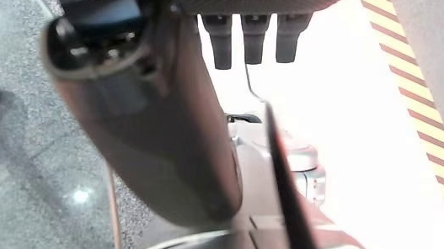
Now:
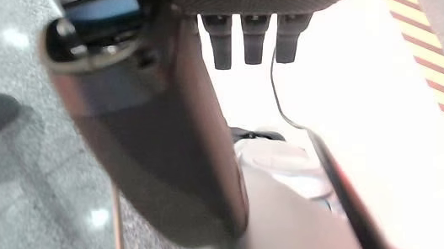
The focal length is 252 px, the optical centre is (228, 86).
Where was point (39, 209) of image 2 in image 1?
[26, 190]
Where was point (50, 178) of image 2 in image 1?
[36, 161]
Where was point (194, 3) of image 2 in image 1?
on the gripper
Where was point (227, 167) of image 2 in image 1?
on the gripper
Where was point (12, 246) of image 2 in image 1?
[2, 225]
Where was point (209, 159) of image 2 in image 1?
on the gripper
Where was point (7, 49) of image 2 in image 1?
out of view
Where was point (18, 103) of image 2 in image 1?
out of view
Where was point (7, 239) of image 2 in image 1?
out of view
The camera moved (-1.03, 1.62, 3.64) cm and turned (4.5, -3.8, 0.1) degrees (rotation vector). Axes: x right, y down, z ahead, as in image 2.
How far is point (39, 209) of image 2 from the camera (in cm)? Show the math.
Match in image 1: (26, 190)
Lens distortion: small
Without the rotation = (26, 190) rotated by (-4.5, 3.8, -0.1) degrees = (46, 208)
Shift in x = 46 - 39 = 7 px, too small to triangulate
Depth by eye ~ 56.5 cm
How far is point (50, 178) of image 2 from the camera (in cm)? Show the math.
Match in image 1: (36, 161)
Lens distortion: small
Without the rotation = (36, 161) rotated by (-4.5, 3.8, -0.1) degrees = (57, 179)
Shift in x = 57 - 50 = 7 px, too small to triangulate
Depth by eye ~ 57.3 cm
